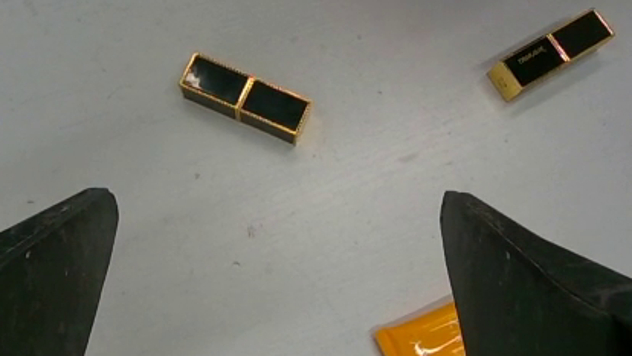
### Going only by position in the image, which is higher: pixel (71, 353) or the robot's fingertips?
the robot's fingertips

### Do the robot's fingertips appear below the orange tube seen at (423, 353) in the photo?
no

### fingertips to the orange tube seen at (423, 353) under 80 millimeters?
no

